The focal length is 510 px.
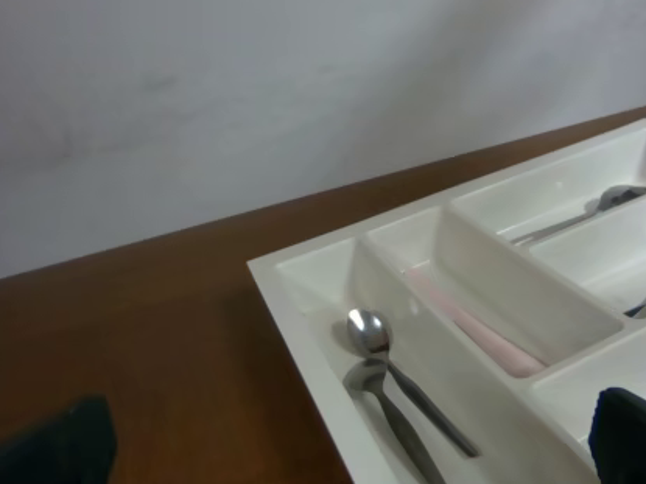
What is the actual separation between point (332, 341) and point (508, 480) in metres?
0.162

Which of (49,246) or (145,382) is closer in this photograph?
(145,382)

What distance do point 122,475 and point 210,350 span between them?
0.110 m

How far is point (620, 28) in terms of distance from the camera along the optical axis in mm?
616

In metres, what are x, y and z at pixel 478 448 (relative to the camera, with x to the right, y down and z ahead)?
(0.087, 0.116, 0.277)

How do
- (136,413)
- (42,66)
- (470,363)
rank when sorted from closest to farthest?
(470,363) < (136,413) < (42,66)

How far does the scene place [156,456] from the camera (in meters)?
0.326

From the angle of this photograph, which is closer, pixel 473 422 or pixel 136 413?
pixel 473 422

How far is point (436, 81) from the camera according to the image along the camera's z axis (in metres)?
0.600

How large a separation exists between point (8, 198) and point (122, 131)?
0.470 ft

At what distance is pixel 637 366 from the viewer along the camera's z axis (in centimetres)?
26.5

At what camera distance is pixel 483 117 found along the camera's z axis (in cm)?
63.1

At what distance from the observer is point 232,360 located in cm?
39.0

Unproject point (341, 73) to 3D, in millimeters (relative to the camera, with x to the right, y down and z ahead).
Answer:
(22, -192, 576)

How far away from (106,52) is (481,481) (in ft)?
1.686

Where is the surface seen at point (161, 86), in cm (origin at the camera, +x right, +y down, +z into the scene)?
(-17.1, -16.6, 54.9)

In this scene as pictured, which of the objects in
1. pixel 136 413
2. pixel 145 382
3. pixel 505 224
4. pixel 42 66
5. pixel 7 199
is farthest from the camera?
pixel 7 199

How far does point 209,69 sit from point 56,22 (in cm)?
14.8

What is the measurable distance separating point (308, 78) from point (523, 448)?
0.451 meters

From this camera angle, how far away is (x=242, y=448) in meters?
0.316

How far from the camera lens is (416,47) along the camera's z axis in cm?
57.9

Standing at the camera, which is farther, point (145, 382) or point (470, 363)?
point (145, 382)

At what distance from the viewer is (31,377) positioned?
426mm
